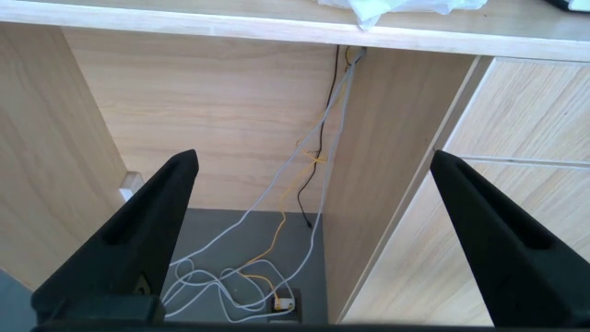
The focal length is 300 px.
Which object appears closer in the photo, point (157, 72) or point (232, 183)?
point (157, 72)

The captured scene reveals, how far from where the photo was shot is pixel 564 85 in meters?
0.295

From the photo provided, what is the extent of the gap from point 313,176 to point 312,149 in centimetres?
12.6

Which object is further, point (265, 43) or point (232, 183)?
point (232, 183)

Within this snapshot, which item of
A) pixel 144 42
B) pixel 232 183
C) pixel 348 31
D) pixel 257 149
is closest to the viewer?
pixel 348 31

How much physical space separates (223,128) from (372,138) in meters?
0.519

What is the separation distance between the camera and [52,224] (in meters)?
0.768

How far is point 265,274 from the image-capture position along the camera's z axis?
110.5cm

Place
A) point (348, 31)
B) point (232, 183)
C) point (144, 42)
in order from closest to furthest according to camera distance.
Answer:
1. point (348, 31)
2. point (144, 42)
3. point (232, 183)

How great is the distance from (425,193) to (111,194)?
967 mm

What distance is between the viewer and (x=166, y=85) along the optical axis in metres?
0.869

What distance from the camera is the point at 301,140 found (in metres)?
1.002

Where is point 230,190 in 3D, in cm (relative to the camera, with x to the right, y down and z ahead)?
(-24.6, 6.1, 118.6)

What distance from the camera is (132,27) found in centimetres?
25.6

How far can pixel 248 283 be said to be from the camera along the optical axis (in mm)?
1084

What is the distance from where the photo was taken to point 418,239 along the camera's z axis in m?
0.508

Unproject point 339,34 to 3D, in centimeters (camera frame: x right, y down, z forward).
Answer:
(3.6, -11.4, 25.3)

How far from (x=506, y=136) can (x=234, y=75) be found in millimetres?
680

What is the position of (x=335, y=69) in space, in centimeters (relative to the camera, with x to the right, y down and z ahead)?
(10.4, -27.8, 82.3)

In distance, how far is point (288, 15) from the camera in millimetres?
256

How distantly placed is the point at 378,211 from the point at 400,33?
0.381 m

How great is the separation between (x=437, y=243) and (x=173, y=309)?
88.2cm
